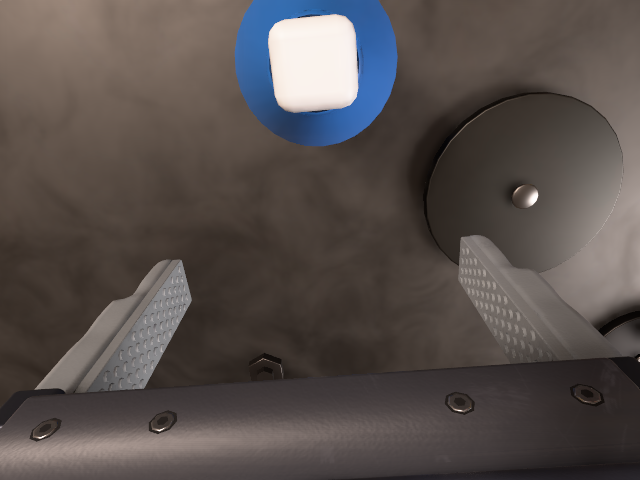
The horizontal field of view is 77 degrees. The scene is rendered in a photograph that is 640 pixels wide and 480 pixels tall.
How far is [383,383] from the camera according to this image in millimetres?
72

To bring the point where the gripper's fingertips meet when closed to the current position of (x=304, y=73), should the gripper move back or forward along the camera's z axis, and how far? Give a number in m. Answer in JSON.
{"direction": "back", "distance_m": 0.038}

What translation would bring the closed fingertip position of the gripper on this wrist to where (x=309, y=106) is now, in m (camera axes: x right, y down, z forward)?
(-0.004, -0.056, -0.032)

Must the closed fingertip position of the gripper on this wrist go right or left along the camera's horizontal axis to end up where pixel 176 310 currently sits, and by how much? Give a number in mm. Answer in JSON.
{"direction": "left", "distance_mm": 55}

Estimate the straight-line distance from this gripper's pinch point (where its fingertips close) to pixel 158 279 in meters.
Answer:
0.062

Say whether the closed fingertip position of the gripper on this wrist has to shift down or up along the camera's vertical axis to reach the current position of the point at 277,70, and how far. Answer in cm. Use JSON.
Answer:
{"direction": "up", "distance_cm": 6.6}

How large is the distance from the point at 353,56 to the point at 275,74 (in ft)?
0.083

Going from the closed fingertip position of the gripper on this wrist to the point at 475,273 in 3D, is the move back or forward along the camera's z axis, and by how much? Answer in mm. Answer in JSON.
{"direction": "back", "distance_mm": 21}

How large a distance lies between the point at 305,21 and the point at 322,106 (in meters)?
0.025

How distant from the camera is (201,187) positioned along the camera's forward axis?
29.9cm

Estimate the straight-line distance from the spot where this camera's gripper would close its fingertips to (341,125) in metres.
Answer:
0.063

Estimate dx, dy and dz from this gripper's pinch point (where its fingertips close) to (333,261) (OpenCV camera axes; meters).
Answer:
(0.010, 0.005, 0.160)

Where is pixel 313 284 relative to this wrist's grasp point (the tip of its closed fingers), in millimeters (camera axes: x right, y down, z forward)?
(-6, 25, 169)

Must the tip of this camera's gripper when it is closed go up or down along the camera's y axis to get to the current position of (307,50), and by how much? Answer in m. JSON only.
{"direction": "up", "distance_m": 0.070}

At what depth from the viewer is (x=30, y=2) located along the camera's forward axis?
0.821 feet

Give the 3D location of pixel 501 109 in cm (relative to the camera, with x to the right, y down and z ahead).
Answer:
(12.0, -8.7, 26.6)

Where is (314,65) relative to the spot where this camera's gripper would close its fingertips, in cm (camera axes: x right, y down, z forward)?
(-0.2, -6.6, -3.8)

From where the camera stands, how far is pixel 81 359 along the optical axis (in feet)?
0.348

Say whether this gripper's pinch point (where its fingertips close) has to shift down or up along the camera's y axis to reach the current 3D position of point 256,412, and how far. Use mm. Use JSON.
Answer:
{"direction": "down", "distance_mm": 18}

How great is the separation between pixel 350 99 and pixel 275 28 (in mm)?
31
